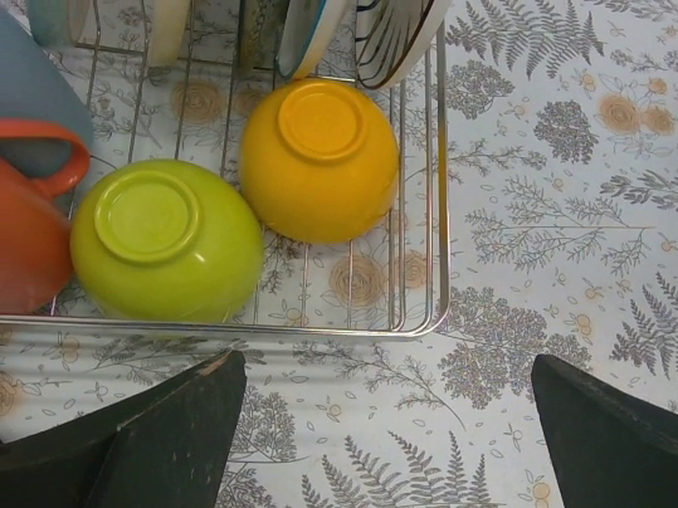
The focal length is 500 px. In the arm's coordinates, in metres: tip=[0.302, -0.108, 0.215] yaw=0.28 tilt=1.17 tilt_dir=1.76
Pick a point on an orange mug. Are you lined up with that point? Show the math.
Orange mug: at (34, 231)
Where the gripper would land if lowered straight down: (327, 412)
Error right in the image ≈ -0.162 m
Error up in the image ≈ 0.082 m
Image right, in the arm's axes = (cos(yaw), sin(yaw)) = (cos(0.28), sin(0.28)) = (0.961, 0.276)
Image up, in the arm's axes = (-sin(yaw), cos(yaw)) = (-0.276, 0.961)
Move = error right * image right + error up * image up = -0.162 * (0.961, 0.276) + 0.082 * (-0.276, 0.961) = (-0.178, 0.034) m
Target = tip + move = (0.302, -0.108) + (-0.178, 0.034) = (0.124, -0.074) m
Distance to move = sqrt((-0.178)^2 + 0.034^2) = 0.181 m
Lined up (within 0.02 m)? 0.181 >= 0.02, so no
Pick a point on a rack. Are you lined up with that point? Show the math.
Rack: at (381, 286)
Where the gripper would land if lowered straight down: (327, 412)
Error right in the image ≈ 0.035 m
Error up in the image ≈ 0.091 m
Image right, in the arm's axes = (cos(yaw), sin(yaw)) = (cos(0.28), sin(0.28)) = (0.961, 0.276)
Image up, in the arm's axes = (-sin(yaw), cos(yaw)) = (-0.276, 0.961)
Move = error right * image right + error up * image up = 0.035 * (0.961, 0.276) + 0.091 * (-0.276, 0.961) = (0.009, 0.097) m
Target = tip + move = (0.302, -0.108) + (0.009, 0.097) = (0.311, -0.011) m
Distance to move = sqrt(0.009^2 + 0.097^2) = 0.097 m
Lined up (within 0.02 m)? 0.097 >= 0.02, so no
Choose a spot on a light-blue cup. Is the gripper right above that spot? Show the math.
Light-blue cup: at (34, 93)
Where the gripper would land if lowered straight down: (327, 412)
Error right in the image ≈ -0.170 m
Error up in the image ≈ 0.154 m
Image right, in the arm's axes = (cos(yaw), sin(yaw)) = (cos(0.28), sin(0.28)) = (0.961, 0.276)
Image up, in the arm's axes = (-sin(yaw), cos(yaw)) = (-0.276, 0.961)
Move = error right * image right + error up * image up = -0.170 * (0.961, 0.276) + 0.154 * (-0.276, 0.961) = (-0.206, 0.101) m
Target = tip + move = (0.302, -0.108) + (-0.206, 0.101) = (0.096, -0.007) m
Distance to move = sqrt((-0.206)^2 + 0.101^2) = 0.229 m
Lined up (within 0.02 m)? 0.229 >= 0.02, so no
